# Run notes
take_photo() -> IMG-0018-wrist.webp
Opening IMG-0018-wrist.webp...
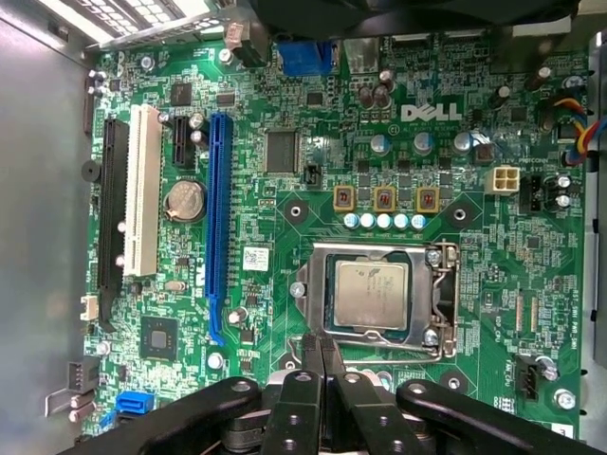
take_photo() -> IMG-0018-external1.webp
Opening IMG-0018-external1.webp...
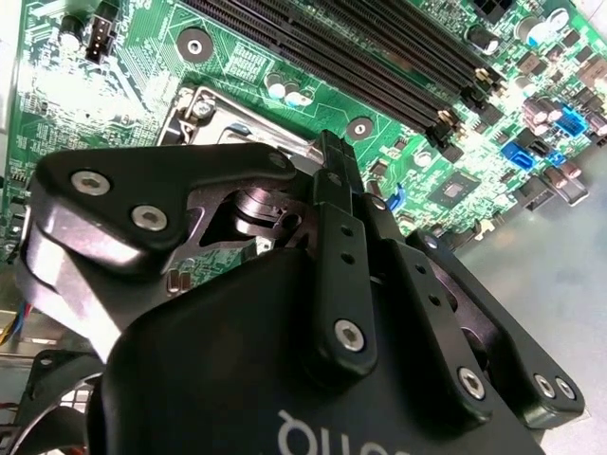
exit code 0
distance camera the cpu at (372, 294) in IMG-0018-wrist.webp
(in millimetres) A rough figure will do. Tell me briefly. That's 170 mm.
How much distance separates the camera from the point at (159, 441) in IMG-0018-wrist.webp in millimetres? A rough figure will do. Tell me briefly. About 82 mm from the camera.
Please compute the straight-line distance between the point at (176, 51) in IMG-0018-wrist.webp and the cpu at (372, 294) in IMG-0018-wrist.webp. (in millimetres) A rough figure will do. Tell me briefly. Approximately 163 mm.
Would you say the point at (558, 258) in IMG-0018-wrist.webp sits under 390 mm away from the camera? yes
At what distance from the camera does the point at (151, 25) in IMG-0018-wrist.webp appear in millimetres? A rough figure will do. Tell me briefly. 185 mm from the camera.
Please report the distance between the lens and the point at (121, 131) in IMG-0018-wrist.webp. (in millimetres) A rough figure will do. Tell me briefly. About 198 mm.
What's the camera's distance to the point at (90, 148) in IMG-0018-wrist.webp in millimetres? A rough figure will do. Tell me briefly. The camera is 212 mm from the point at (90, 148) in IMG-0018-wrist.webp.
